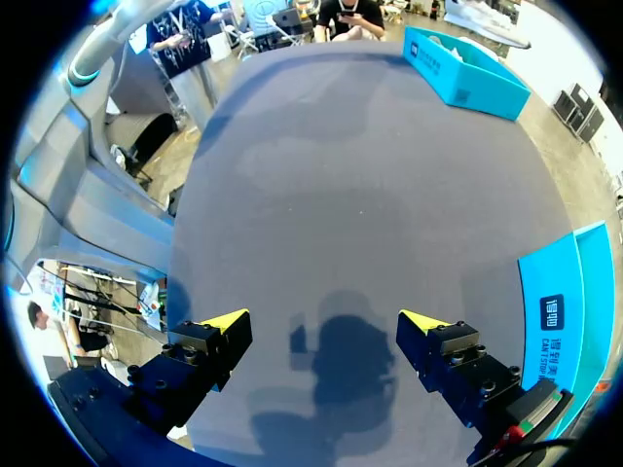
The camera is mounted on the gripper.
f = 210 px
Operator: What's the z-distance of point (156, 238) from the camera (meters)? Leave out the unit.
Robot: 0.531
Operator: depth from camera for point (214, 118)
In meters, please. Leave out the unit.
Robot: 0.443
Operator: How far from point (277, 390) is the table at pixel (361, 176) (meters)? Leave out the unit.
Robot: 0.356
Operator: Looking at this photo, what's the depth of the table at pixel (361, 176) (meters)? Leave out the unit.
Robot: 0.323
